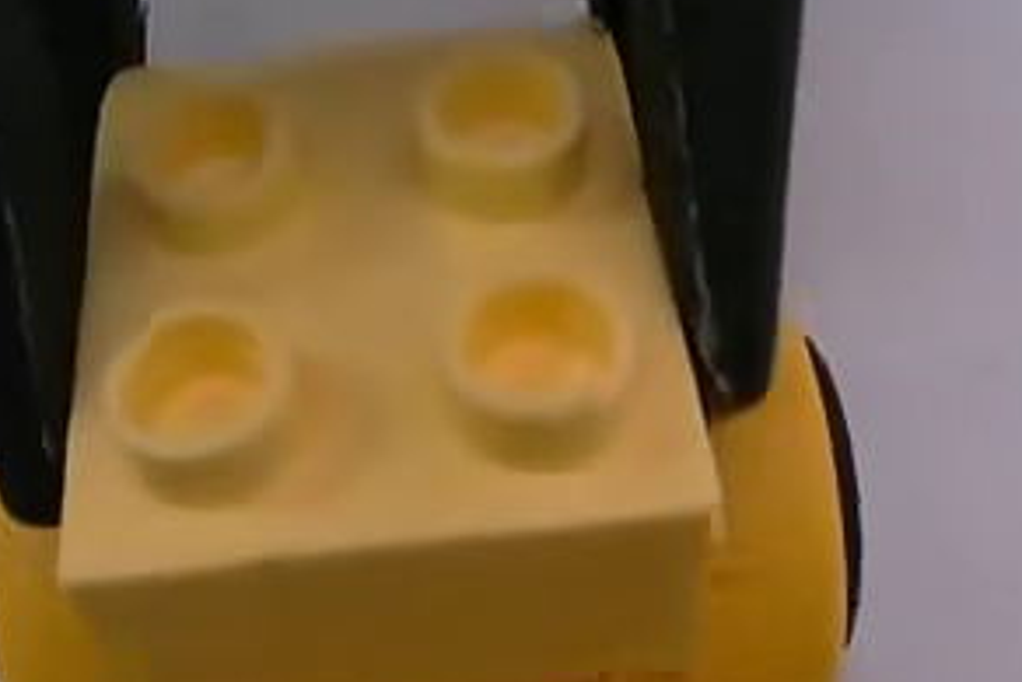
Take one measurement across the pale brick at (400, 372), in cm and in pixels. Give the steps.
True size ≈ 3.3 cm
Opposite edges: (76, 402), (683, 346)
Size in the image = √((683 - 76)² + (402 - 346)²) = 610 px
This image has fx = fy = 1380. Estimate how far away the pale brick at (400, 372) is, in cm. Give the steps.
Distance = focal length · true size / size in the image = 1380 · 3.3 / 610 = 7.5 cm
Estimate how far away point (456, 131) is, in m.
0.081
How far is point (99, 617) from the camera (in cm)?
7.2
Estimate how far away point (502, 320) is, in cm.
7.4
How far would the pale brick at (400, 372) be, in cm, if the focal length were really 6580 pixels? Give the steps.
Distance = focal length · true size / size in the image = 6580 · 3.3 / 610 = 35.6 cm
